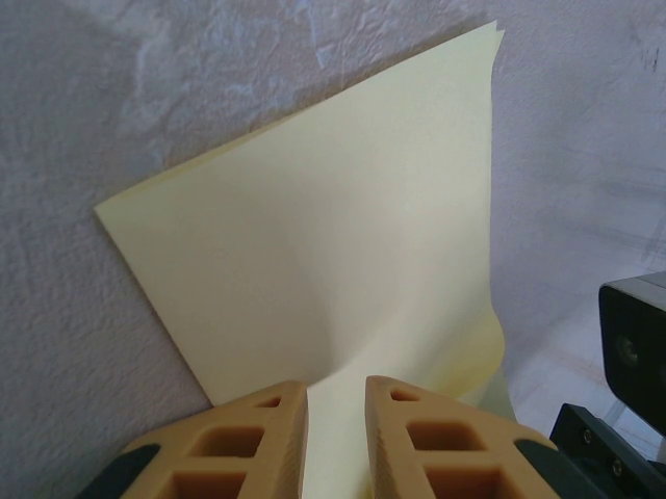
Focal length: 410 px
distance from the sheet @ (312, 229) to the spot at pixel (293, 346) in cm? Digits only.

2.6

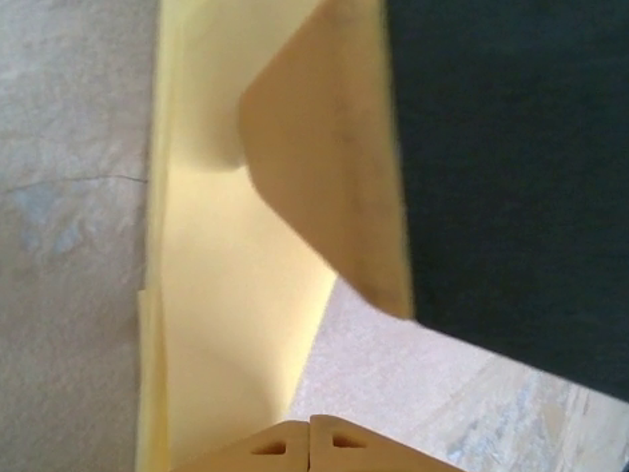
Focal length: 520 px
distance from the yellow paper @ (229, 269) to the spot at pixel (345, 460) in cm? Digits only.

3.9

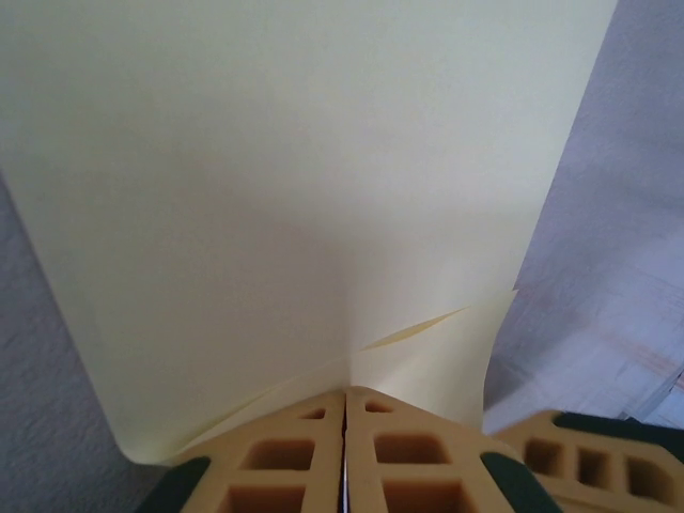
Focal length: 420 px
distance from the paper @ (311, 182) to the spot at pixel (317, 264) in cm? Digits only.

1.5

